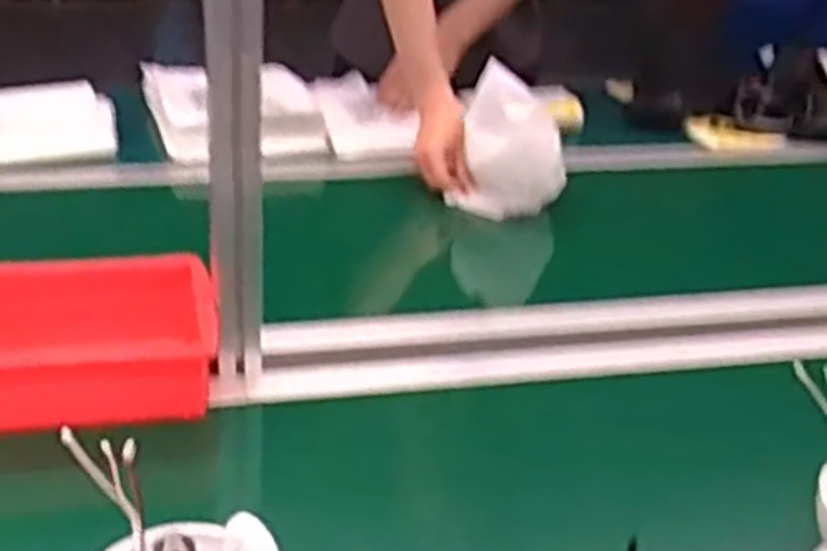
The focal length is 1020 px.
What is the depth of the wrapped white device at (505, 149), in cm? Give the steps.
Edge pixels: (493, 57), (493, 220)
Real size ≈ 20.4 cm
Apparent size = 220 − 57 = 163 px
Distance = focal length × real size ÷ apparent size = 1020 × 20.4 ÷ 163 = 127.7 cm
